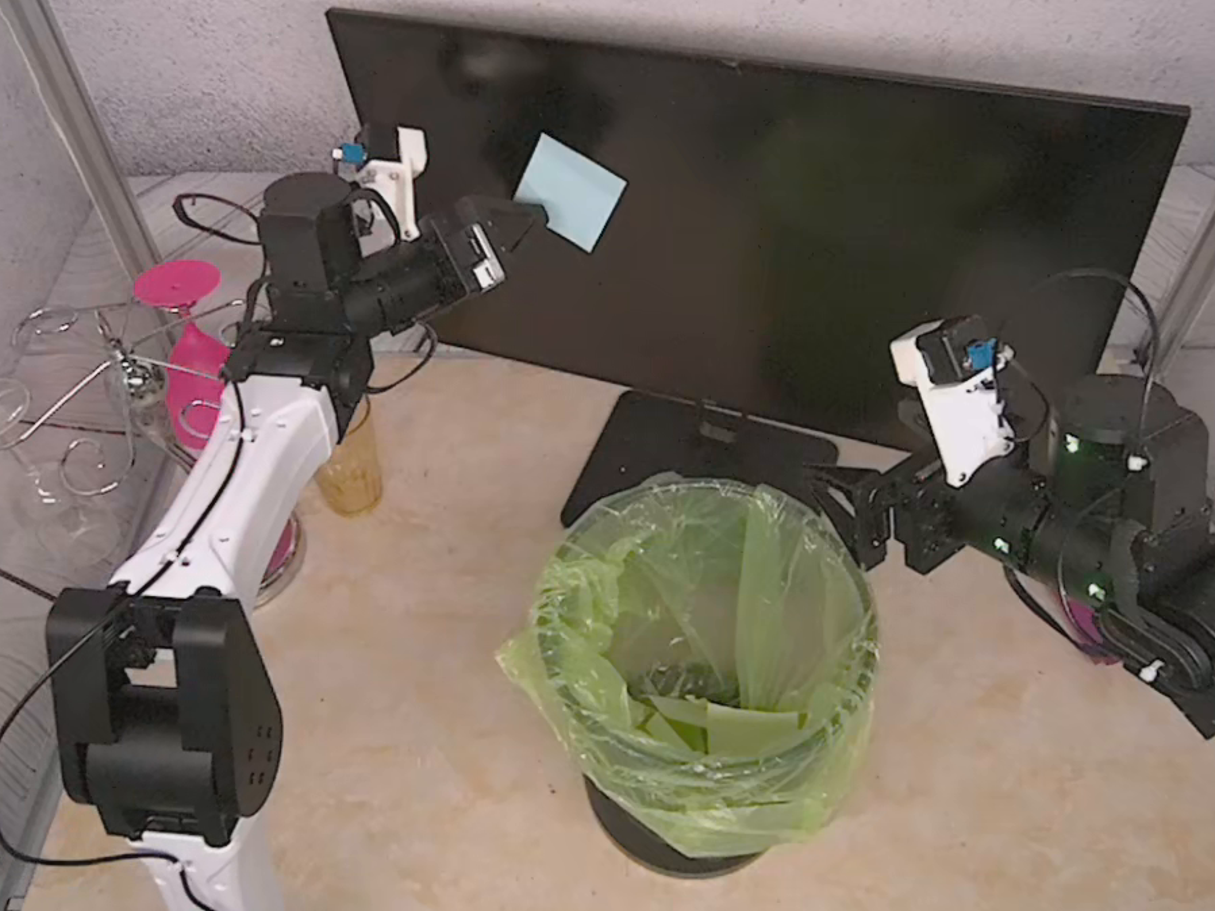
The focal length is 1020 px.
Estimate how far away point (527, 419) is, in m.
1.184
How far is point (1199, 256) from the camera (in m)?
1.139
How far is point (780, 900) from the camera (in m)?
0.833
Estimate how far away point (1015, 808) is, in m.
0.884
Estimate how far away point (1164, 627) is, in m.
0.482
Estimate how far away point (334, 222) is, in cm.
66.2
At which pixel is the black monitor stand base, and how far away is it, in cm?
(646, 435), 114.0 cm
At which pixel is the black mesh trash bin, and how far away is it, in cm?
(615, 838), 85.8 cm
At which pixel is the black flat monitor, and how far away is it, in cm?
(738, 249), 108.5 cm
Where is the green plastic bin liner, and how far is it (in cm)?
(702, 654), 87.6 cm
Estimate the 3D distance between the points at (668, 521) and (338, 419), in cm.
26.3
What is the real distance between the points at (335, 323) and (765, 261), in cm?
56.0
